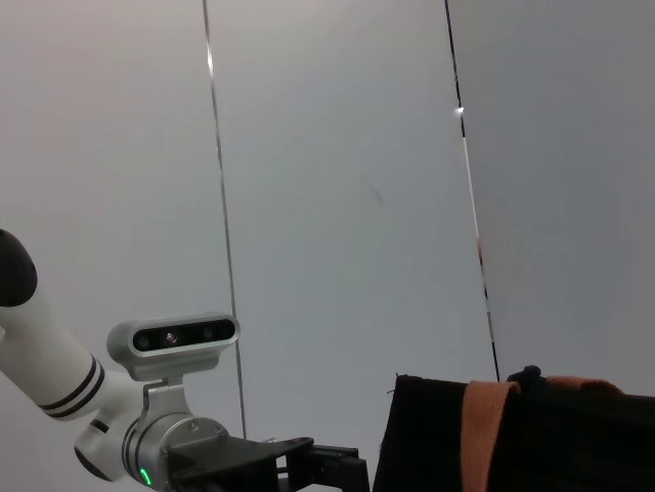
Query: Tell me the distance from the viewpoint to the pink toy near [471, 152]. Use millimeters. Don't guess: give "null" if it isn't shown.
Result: null
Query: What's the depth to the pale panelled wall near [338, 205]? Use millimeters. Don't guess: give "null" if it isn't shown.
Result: ~921 millimeters
